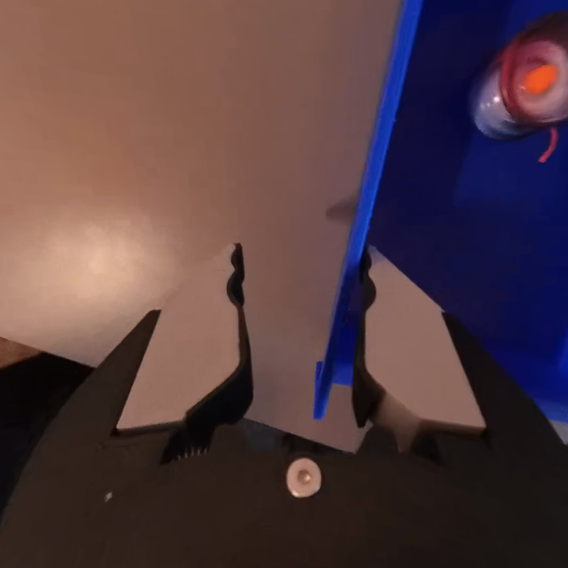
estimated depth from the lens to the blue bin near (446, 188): 0.196 meters
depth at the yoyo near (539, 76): 0.151 meters
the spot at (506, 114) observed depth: 0.159 meters
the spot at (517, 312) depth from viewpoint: 0.214 meters
